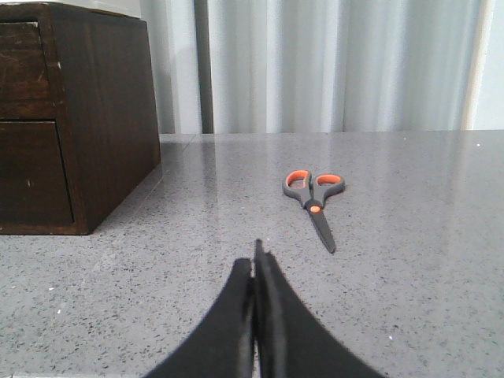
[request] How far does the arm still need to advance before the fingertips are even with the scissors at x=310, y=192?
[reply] 13.2 in
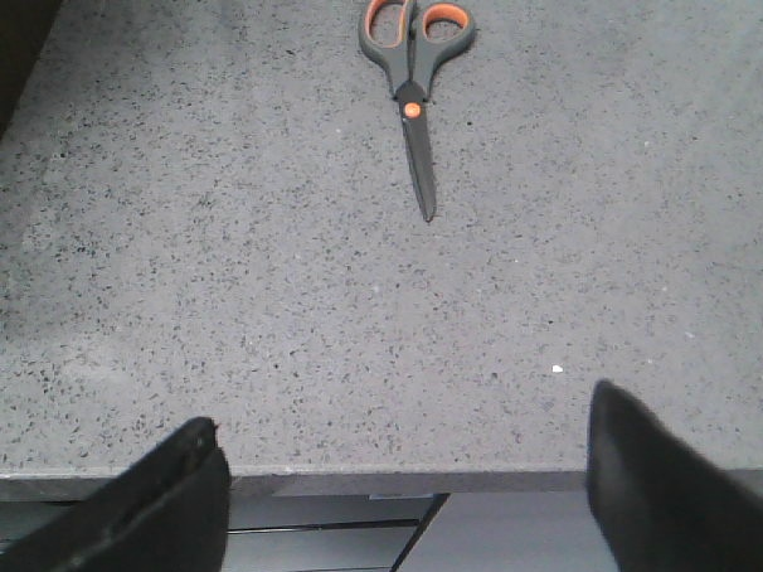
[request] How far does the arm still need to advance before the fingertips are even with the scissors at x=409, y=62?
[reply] 13.1 in
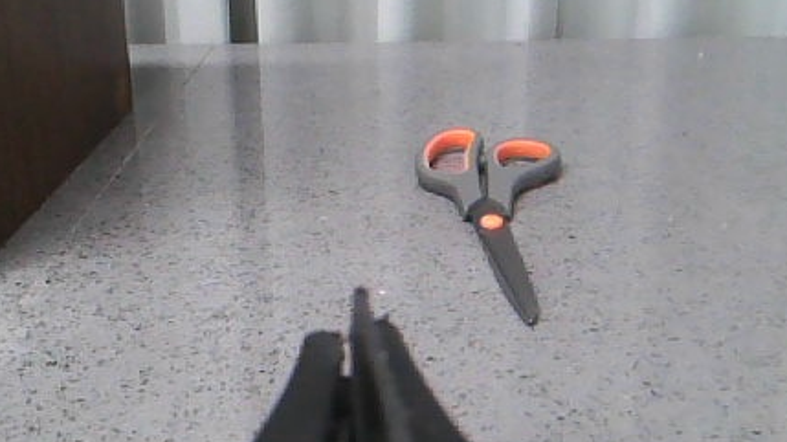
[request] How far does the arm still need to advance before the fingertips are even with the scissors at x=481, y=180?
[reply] 13.2 in
